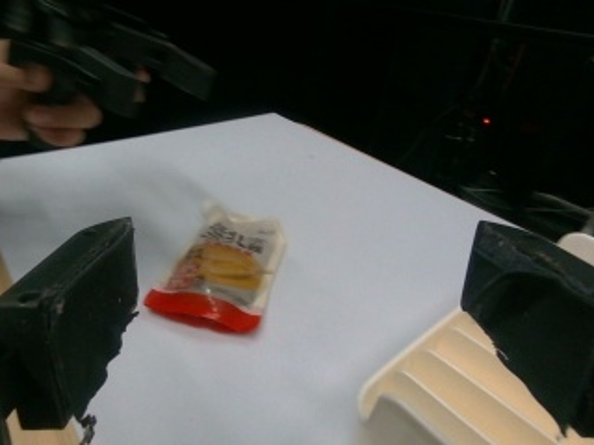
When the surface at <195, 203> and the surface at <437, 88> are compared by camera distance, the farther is the surface at <437, 88>.
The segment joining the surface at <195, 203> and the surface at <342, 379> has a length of 26.4 centimeters.
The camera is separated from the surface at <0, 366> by 5.9 centimeters.
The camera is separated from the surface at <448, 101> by 154.1 centimeters.
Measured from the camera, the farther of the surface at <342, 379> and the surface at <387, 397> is the surface at <342, 379>.
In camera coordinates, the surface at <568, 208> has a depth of 170.5 centimeters.
